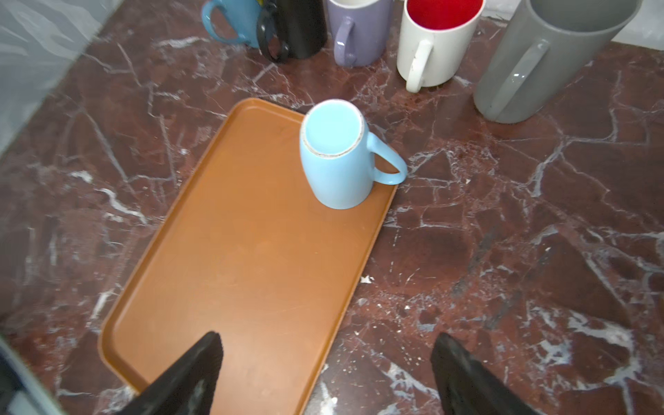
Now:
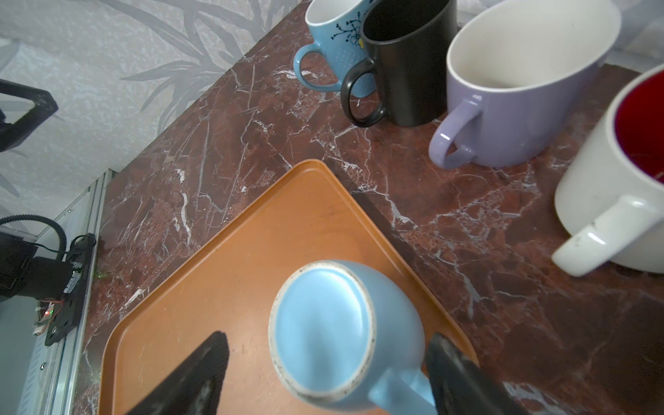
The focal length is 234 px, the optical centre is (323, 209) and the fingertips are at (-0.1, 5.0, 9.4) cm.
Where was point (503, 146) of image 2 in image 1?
[368, 45]
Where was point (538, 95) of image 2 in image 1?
[375, 9]
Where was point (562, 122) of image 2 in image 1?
[387, 31]
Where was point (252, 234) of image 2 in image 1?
[218, 175]
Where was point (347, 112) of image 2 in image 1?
[266, 52]
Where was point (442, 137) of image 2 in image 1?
[339, 44]
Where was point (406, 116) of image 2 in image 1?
[303, 50]
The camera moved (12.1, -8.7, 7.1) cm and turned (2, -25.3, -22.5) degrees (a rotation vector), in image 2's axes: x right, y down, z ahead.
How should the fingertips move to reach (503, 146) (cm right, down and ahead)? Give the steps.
Same point in image 1: (368, 45)
Lens distortion: small, but non-square pixels can throw off triangulation
Depth by eye ≈ 17.8 cm
Right of the camera ≈ 13.8 cm
Down from the camera ≈ -4.5 cm
From the fingertips = (right, down, depth) - fingertips = (13.8, -4.5, 17.8) - (-0.1, 5.0, 9.4) = (13.9, -9.5, 8.4) cm
Between the fingers? no
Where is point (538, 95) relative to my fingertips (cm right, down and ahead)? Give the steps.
Same point in image 1: (375, 9)
Lens distortion: small, but non-square pixels can throw off triangulation
Depth by eye ≈ 13.8 cm
Right of the camera ≈ 12.8 cm
Down from the camera ≈ -6.3 cm
From the fingertips = (right, down, depth) - fingertips = (12.8, -6.3, 13.8) - (-0.1, 5.0, 9.4) = (12.9, -11.3, 4.4) cm
Between the fingers? no
